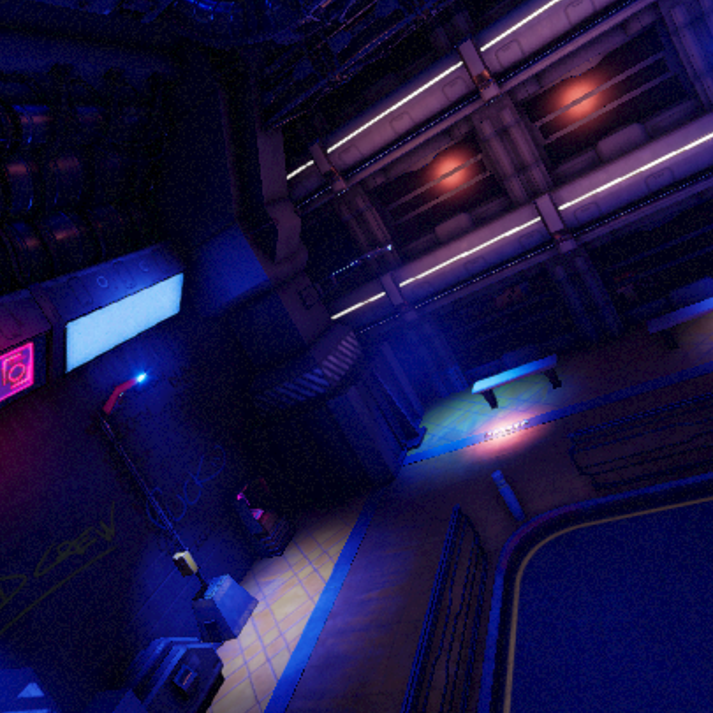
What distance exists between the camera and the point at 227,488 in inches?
620

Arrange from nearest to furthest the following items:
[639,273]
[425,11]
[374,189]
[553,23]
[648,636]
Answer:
[648,636] → [425,11] → [553,23] → [639,273] → [374,189]

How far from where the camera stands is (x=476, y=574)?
10.8 meters

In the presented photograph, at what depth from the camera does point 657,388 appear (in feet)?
43.8

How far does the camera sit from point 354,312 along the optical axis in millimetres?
18615

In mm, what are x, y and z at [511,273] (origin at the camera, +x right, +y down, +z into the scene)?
(4554, -2514, 16922)

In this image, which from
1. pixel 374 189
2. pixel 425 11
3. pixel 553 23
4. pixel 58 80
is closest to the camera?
pixel 58 80

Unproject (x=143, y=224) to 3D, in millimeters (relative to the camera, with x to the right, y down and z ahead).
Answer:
(-5979, -3725, 15188)

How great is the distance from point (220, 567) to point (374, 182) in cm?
1205

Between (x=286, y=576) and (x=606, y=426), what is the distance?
27.1ft

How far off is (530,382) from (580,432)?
637 cm

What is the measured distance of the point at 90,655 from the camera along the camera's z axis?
11106 mm

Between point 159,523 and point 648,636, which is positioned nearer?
point 648,636

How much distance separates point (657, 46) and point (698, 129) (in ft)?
8.31

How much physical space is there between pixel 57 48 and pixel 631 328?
16212mm

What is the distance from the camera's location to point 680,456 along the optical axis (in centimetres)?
1092

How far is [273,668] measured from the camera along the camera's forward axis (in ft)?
36.9

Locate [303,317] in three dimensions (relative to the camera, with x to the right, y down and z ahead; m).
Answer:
(-1.60, -1.19, 16.56)

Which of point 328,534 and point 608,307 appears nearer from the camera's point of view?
point 328,534

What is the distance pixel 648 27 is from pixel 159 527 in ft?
56.9

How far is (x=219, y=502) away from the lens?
15.3 meters

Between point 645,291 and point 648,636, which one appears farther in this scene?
point 645,291

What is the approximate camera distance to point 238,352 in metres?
18.2
